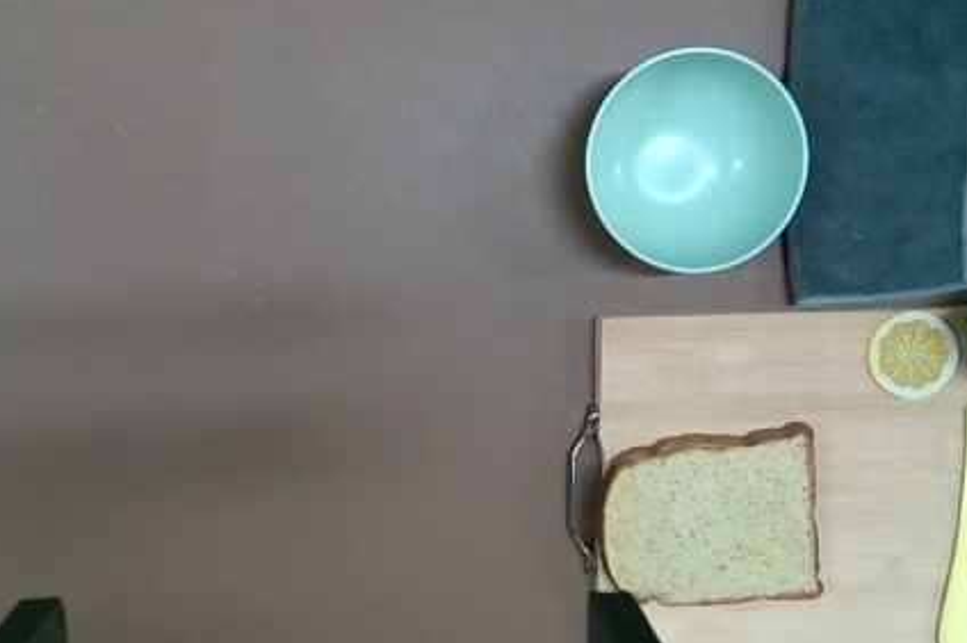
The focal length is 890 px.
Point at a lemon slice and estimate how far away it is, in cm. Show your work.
Pixel: (913, 356)
Endpoints: (867, 354), (956, 354)
Size in pixels = 956 - 867 = 89 px
Actual size: about 5.9 cm
Distance = focal length * actual size / size in pixels = 890 * 5.9 / 89 = 59.0 cm
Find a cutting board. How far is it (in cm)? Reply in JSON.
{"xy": [735, 372], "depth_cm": 58.0}
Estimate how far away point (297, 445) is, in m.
0.593
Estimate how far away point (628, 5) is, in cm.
56.4
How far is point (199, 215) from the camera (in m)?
0.577
